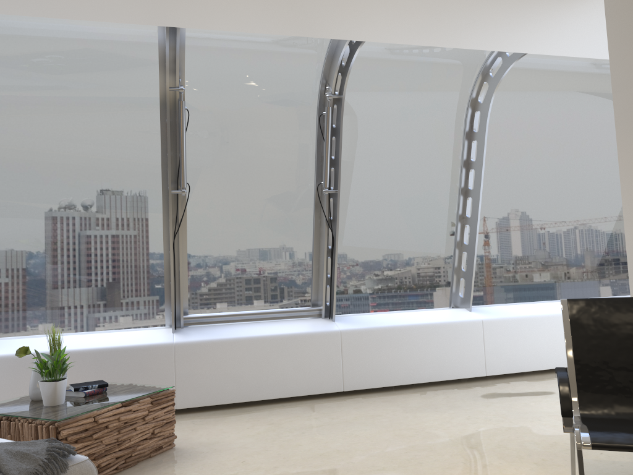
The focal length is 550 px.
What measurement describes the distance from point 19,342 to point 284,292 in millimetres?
2407

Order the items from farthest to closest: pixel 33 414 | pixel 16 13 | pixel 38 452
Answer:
pixel 16 13, pixel 33 414, pixel 38 452

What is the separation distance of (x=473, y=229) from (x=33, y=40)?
14.4 ft

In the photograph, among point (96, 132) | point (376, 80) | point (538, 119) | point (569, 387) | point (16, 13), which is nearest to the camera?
point (569, 387)

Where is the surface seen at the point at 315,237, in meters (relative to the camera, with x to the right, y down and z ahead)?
(-0.01, 0.00, 5.50)

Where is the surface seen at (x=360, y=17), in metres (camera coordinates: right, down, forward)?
(0.30, -1.51, 3.76)

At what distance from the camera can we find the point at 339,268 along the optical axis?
5685 mm

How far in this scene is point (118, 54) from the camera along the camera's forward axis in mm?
4572

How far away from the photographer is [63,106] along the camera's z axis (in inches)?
185

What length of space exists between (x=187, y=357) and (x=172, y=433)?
1059mm

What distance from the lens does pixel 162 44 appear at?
14.9ft

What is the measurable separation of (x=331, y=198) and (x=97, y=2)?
8.95ft

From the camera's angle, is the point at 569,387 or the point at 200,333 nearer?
the point at 569,387

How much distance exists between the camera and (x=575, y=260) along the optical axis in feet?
21.3

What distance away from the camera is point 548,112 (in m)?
5.96

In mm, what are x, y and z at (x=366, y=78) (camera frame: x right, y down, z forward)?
(481, -1520, 5236)

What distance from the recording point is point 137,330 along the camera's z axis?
5063mm

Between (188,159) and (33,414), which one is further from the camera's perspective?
(188,159)

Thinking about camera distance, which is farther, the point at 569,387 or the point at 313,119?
the point at 313,119

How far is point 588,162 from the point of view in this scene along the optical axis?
6.26 metres

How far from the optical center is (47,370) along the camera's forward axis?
11.1 feet

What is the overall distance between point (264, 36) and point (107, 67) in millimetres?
1349

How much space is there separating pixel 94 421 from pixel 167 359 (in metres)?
1.55
